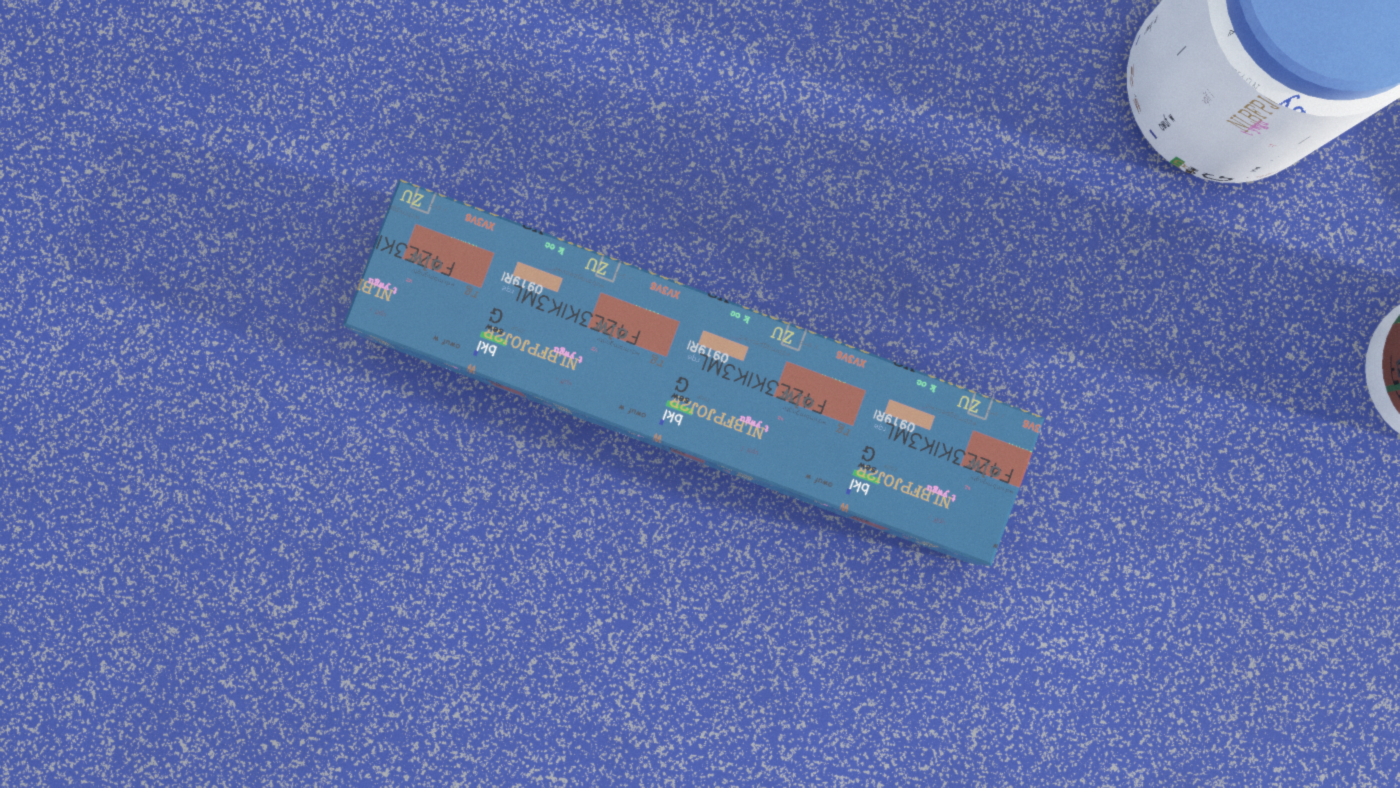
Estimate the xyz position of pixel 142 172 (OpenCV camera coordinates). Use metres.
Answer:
(-0.168, -0.067, 0.616)

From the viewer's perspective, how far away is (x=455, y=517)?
609mm

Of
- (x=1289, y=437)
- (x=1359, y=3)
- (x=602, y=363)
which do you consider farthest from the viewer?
(x=1289, y=437)

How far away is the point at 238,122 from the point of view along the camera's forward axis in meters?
0.62

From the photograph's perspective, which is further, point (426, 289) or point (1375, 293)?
point (1375, 293)

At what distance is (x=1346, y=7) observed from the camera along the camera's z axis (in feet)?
1.63

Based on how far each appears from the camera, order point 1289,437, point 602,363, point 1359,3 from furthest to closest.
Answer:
point 1289,437 → point 602,363 → point 1359,3

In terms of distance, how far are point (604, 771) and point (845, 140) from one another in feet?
0.66

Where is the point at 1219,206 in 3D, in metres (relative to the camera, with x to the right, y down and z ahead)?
(0.157, -0.057, 0.616)

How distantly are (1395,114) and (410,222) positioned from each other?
0.976 feet

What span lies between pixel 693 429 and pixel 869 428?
0.161 feet

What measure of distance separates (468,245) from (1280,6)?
22.7cm

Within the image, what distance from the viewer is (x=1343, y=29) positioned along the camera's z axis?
496 millimetres

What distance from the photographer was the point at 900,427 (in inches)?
22.50

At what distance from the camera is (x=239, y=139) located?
24.27 inches

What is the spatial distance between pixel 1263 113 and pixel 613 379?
0.618ft

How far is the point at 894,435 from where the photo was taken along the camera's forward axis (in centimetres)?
57.1

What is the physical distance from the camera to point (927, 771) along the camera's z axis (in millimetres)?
604

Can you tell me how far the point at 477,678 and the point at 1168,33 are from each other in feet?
0.89

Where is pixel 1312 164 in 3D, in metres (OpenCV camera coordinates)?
(0.185, -0.069, 0.617)

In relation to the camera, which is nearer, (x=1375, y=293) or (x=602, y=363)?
(x=602, y=363)

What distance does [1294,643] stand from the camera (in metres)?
0.61
